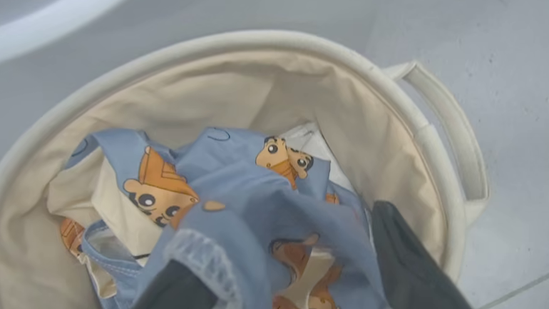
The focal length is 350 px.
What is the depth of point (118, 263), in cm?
23.2
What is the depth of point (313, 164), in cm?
30.8
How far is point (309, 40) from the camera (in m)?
0.252
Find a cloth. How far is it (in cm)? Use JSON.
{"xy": [292, 249], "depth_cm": 22.9}
